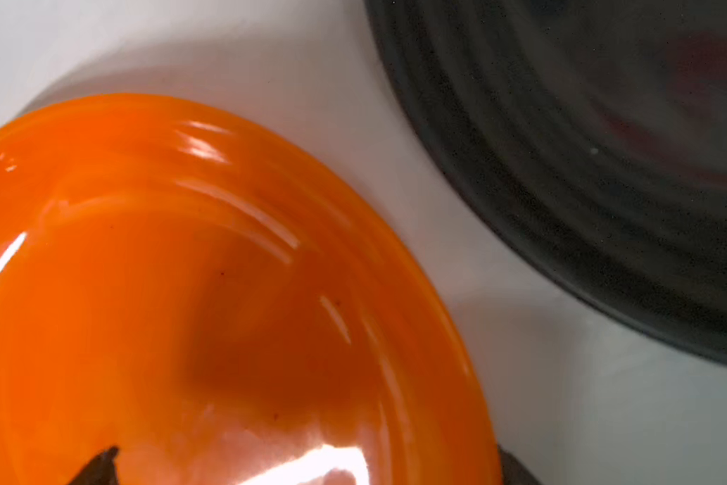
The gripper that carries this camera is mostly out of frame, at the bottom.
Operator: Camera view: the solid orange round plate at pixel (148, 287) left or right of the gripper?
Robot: left
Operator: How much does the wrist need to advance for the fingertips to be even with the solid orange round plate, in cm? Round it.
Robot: 3 centimetres
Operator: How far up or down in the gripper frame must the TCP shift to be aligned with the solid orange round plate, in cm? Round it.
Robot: up by 2 centimetres
